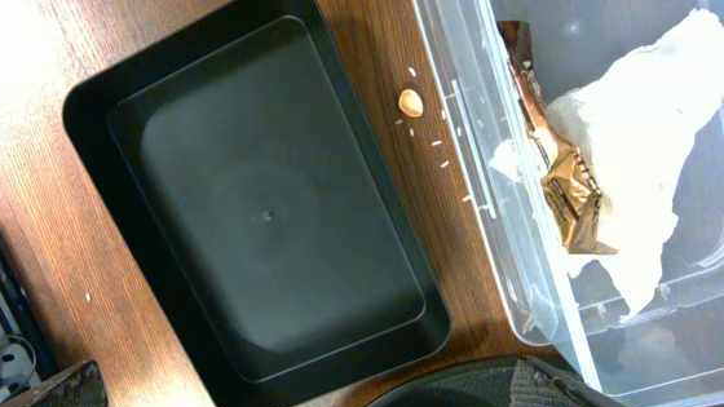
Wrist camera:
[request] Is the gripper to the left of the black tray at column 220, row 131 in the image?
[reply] No
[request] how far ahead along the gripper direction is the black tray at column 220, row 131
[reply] 24.5 centimeters
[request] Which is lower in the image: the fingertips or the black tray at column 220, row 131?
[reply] The fingertips
